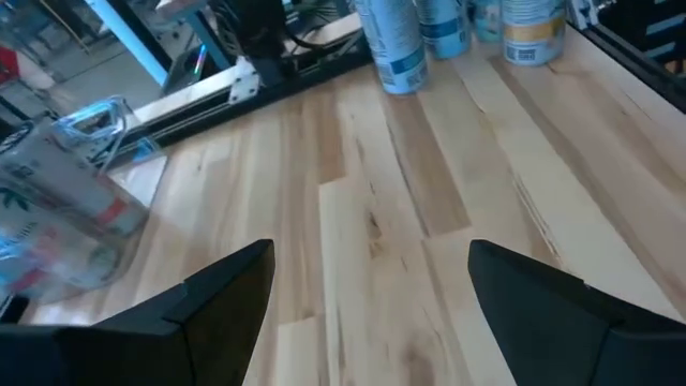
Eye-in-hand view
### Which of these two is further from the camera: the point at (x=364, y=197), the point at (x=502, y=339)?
point at (x=364, y=197)

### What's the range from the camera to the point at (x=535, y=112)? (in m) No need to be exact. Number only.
0.33

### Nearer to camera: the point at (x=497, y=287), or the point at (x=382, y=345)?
point at (x=497, y=287)

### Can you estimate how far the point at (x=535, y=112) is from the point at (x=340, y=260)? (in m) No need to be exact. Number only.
0.23

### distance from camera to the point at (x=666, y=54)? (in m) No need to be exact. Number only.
0.51

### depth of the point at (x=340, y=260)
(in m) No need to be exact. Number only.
0.31

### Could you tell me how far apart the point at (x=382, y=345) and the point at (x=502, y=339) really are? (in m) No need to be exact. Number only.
0.18

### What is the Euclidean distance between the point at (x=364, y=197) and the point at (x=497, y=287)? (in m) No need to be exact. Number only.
0.26

